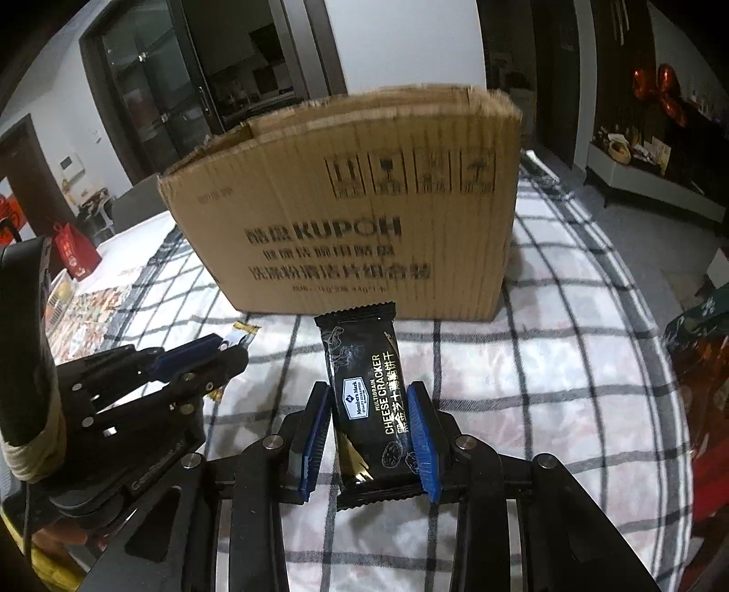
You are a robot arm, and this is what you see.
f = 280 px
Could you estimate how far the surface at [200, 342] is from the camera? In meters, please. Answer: 0.158
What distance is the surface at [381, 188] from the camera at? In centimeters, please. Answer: 13.2
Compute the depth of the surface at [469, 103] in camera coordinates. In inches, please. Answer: 7.2
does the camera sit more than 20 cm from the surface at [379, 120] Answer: no
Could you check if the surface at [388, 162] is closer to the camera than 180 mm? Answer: yes
